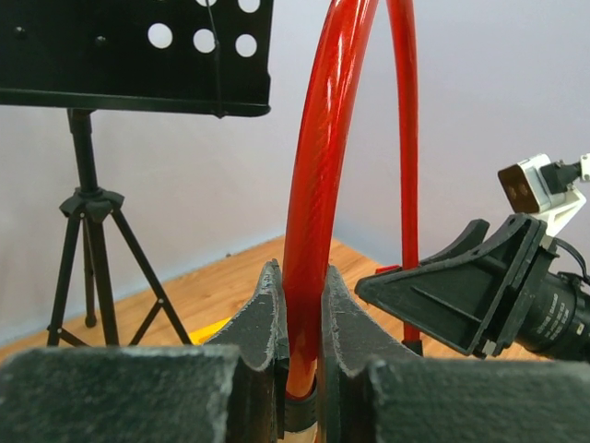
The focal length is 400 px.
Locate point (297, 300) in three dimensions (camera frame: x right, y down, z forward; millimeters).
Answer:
(1, 22, 110)

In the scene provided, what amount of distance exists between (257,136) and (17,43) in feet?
1.80

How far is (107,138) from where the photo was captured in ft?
2.18

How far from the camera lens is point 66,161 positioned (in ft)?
2.09

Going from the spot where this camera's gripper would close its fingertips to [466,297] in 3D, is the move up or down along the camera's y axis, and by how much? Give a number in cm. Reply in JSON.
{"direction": "down", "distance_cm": 3.1}

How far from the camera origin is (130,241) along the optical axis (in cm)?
51.3

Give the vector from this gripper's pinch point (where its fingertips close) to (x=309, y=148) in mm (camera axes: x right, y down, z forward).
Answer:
(-1, -37, -49)

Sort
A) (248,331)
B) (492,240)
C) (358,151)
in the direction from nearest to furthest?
(248,331), (492,240), (358,151)

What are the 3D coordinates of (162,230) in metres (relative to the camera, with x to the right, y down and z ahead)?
(-0.264, 0.018, 0.808)

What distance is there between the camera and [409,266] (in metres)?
0.27

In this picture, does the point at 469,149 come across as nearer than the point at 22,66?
No

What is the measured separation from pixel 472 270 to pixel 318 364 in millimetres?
192

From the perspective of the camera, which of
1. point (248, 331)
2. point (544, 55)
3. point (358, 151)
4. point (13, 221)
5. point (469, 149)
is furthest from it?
point (358, 151)

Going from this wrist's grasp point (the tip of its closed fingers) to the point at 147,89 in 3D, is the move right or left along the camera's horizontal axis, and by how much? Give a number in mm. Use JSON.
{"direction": "left", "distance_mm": 154}

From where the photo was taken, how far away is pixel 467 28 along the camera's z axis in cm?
74.5

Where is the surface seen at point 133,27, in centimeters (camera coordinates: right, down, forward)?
(-15.4, -18.5, 38.5)

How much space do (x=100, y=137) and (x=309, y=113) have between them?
25.64 inches

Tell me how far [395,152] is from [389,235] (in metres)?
0.21

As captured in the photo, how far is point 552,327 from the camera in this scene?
257 millimetres

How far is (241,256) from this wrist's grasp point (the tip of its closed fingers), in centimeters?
81.3

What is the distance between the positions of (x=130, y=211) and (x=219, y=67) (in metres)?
0.42

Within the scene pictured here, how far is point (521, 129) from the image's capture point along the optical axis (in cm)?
72.3

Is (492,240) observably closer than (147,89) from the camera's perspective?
Yes

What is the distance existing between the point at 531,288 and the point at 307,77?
0.78 metres

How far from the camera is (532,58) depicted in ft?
2.24

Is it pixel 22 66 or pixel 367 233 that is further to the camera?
pixel 367 233

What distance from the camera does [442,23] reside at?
77.7 centimetres
